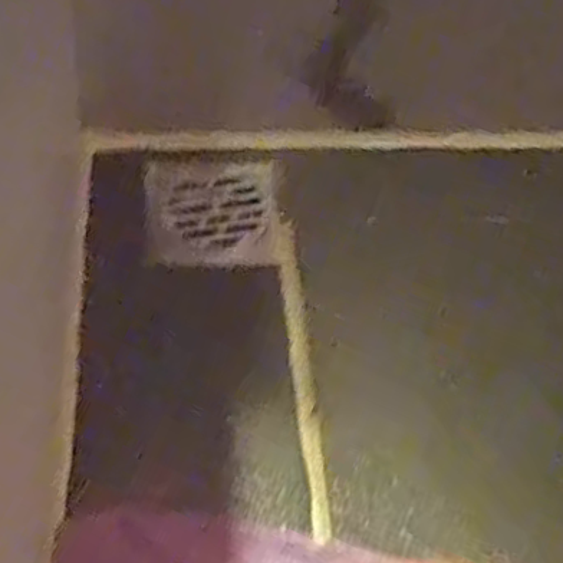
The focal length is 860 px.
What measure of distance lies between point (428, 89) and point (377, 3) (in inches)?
3.90

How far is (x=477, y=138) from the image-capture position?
747mm

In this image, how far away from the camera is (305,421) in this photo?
22.14 inches

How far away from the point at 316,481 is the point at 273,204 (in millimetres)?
230

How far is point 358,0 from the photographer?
660mm

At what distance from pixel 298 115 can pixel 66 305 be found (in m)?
0.260

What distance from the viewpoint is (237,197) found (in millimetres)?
679

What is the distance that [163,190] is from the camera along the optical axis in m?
0.683

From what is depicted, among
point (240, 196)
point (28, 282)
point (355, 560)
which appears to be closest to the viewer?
point (355, 560)

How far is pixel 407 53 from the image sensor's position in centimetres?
70.6

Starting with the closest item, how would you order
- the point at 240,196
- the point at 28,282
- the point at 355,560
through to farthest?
the point at 355,560 < the point at 28,282 < the point at 240,196

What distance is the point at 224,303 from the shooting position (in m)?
0.641

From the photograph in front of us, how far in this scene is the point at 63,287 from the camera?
2.060ft

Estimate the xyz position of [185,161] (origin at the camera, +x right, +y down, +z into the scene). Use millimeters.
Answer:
(-78, -98, 700)

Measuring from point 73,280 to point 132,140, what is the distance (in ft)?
0.447

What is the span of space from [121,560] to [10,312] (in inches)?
8.19

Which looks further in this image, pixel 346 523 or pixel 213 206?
pixel 213 206

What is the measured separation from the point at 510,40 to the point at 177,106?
27.0 cm

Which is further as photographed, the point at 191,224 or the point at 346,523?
the point at 191,224

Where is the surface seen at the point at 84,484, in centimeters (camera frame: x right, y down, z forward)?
(-12.0, 12.3, 51.8)

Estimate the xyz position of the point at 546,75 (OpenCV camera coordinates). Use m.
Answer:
(0.214, -0.167, 0.709)

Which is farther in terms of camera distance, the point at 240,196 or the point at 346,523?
the point at 240,196

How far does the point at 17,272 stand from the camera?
24.21 inches
